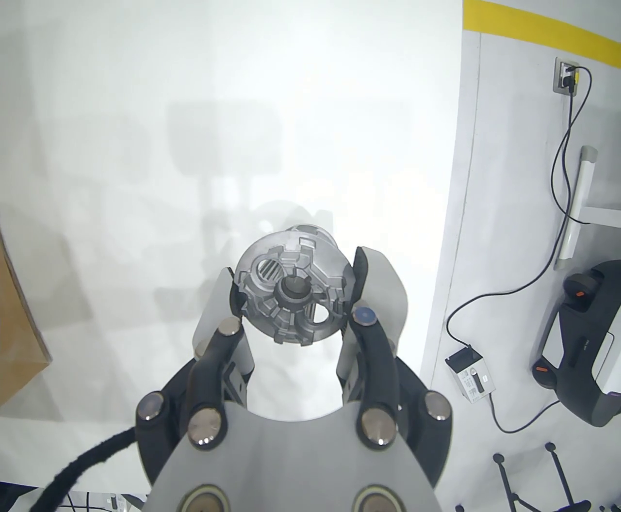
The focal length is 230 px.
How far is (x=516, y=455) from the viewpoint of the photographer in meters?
1.230

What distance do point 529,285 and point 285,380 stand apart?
1.135 m

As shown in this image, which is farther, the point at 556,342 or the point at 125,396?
the point at 556,342

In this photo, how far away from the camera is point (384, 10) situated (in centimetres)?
12.7

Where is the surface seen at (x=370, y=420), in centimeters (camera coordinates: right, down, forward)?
(1.6, 4.0, 5.7)

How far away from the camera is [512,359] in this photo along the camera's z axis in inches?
38.44

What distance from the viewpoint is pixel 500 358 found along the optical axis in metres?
0.967

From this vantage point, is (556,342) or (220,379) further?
(556,342)

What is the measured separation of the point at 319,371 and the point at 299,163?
17.4 cm

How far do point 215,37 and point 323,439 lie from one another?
7.64 inches

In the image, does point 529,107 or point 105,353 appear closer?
point 105,353

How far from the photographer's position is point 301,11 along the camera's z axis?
0.124 meters

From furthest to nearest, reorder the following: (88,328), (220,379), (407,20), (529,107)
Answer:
(529,107), (88,328), (407,20), (220,379)

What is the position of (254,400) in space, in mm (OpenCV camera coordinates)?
(-46, 133, 214)

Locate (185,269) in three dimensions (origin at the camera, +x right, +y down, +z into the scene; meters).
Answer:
(-0.088, 0.010, 0.171)

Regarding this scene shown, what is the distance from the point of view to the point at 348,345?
0.086 metres

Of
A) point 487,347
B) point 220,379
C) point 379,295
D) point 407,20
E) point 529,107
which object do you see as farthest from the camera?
point 487,347

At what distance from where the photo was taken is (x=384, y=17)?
129 mm

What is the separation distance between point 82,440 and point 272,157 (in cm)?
33.2

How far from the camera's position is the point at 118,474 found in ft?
0.772

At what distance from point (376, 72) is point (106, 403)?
0.344 m

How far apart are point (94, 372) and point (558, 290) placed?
4.697 ft

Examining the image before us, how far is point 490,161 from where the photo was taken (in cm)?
76.0
